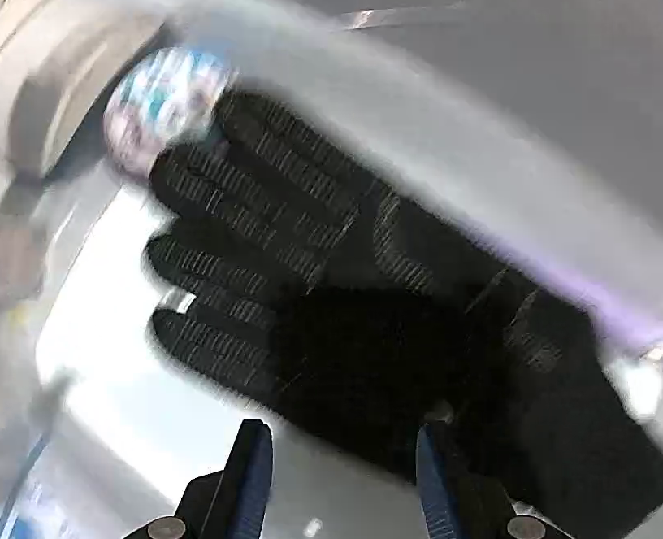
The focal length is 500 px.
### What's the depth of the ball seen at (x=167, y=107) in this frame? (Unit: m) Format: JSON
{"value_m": 0.200}

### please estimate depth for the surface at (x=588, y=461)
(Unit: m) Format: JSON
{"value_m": 0.168}

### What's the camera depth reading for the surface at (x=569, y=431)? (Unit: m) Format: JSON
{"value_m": 0.172}

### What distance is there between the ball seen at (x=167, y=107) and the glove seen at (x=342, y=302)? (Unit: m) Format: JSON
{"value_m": 0.112}

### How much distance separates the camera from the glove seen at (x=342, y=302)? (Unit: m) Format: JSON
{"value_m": 0.198}

